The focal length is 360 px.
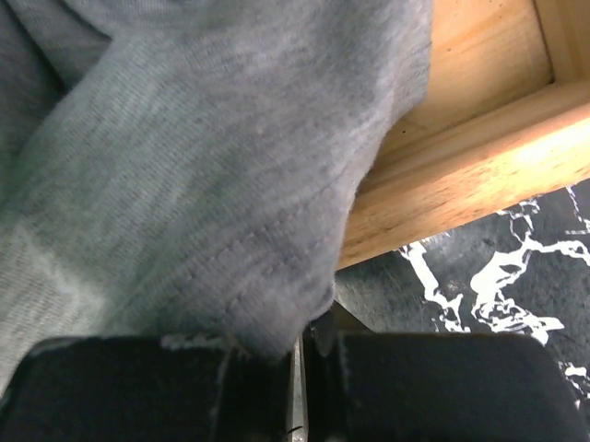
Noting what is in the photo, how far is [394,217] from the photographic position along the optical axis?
0.352ft

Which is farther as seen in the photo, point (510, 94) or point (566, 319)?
point (566, 319)

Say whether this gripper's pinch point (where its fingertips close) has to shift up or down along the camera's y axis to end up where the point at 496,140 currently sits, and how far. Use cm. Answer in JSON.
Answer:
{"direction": "up", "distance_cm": 4.3}

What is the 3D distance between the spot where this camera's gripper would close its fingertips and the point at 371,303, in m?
0.036

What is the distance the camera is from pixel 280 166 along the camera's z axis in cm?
8.5

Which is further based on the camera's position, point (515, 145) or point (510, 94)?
point (510, 94)

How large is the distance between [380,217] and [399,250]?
0.139ft

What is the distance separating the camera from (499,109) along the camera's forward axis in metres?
0.121

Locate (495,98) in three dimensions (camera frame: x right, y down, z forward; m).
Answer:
(0.066, -0.043, 0.121)

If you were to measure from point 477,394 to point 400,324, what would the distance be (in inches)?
5.15

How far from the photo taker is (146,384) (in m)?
0.032

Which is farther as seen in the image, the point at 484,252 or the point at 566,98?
the point at 484,252

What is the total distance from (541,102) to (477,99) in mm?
20

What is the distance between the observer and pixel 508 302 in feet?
0.478

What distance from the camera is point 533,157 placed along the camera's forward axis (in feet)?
0.312

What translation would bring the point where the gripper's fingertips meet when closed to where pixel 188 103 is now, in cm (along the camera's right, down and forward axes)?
(-2.6, -5.0, -5.9)

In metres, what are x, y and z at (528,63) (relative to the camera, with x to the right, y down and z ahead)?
(0.075, -0.053, 0.117)

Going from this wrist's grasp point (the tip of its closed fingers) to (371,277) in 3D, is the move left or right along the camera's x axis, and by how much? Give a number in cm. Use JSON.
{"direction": "right", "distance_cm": 3.2}

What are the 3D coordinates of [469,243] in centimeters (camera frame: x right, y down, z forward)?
(6.7, 0.7, 14.1)

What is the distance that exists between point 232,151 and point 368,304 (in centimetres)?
9.7

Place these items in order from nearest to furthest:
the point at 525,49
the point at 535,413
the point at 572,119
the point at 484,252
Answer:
1. the point at 535,413
2. the point at 572,119
3. the point at 525,49
4. the point at 484,252

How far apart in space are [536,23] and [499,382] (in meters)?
0.128

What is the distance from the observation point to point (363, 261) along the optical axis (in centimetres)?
14.9

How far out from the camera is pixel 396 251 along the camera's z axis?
0.146 metres

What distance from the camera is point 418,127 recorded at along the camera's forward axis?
0.128m

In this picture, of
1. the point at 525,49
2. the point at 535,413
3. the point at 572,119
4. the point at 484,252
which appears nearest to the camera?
the point at 535,413

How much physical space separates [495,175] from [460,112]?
36 millimetres
